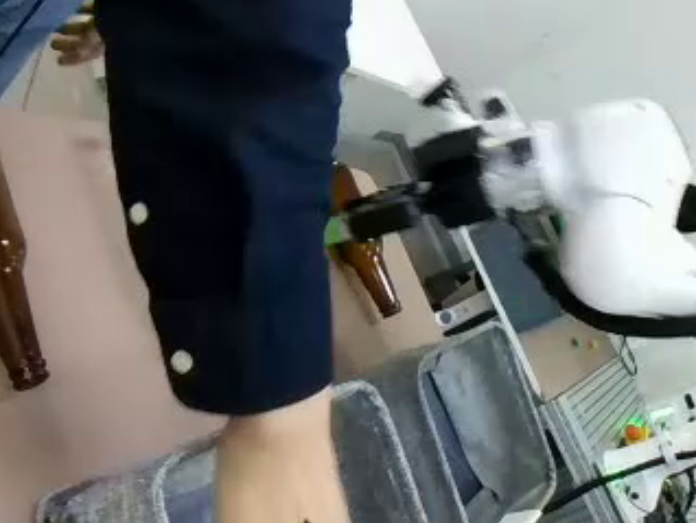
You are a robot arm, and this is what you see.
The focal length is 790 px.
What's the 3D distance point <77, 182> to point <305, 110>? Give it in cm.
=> roughly 32 centimetres
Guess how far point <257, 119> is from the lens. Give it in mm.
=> The camera is 349 millimetres from point <257, 119>.
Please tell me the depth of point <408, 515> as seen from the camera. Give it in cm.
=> Close to 63 centimetres.
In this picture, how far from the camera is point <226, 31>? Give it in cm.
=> 34 centimetres, roughly.
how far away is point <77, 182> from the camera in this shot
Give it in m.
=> 0.61 metres, roughly.
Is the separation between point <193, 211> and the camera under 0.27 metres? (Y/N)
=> N
